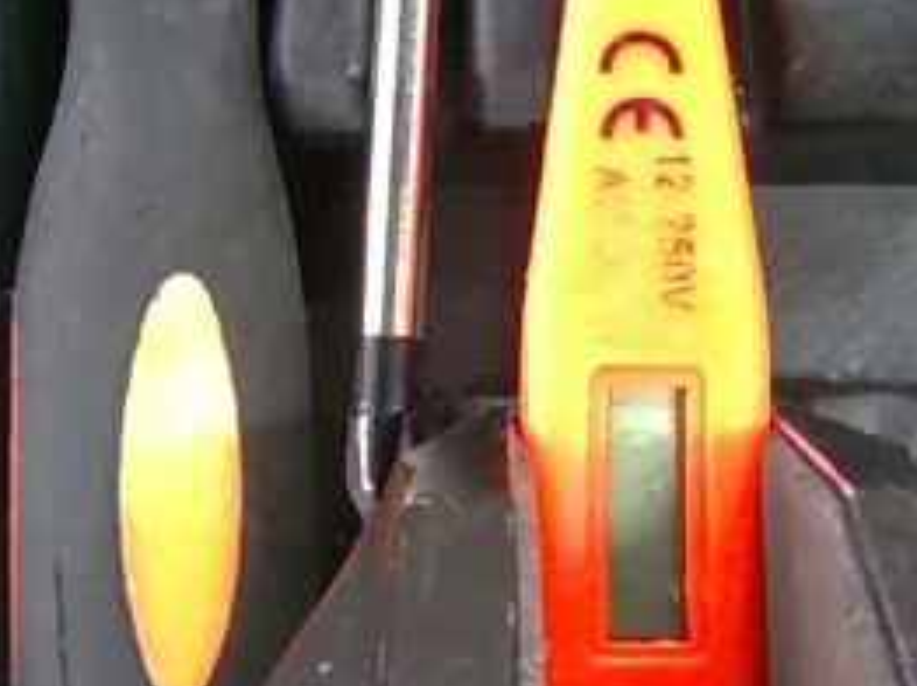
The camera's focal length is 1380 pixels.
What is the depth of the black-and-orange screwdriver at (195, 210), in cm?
10.3
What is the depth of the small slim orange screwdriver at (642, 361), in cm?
9.5
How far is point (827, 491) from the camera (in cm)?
8.1
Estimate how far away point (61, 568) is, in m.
0.100
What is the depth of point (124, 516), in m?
0.100
